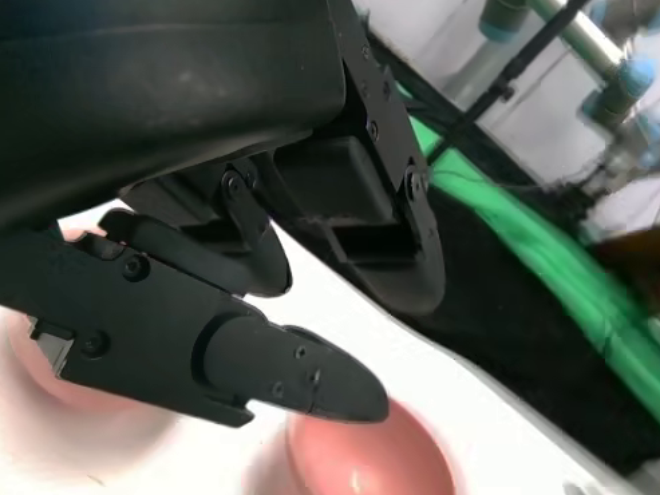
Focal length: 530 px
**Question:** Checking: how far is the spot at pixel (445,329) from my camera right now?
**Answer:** 94.0 centimeters.

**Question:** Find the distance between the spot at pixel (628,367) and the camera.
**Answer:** 88.8 centimeters.

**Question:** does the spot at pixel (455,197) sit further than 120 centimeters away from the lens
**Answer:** No.

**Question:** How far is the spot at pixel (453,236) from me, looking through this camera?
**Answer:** 89.2 centimeters.

